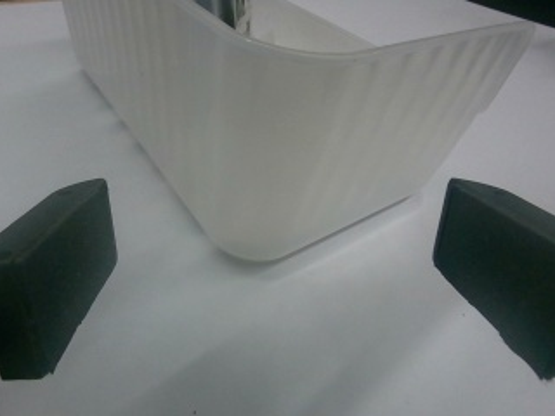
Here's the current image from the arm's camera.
* **depth order pixel x=541, y=304 vs pixel x=264, y=224 - farther:** pixel x=264, y=224
* **pixel x=476, y=351 ↔ pixel x=326, y=103 distance:** 110 millimetres
* **foreground pick, pixel x=326, y=103 vs pixel x=368, y=387:** pixel x=326, y=103
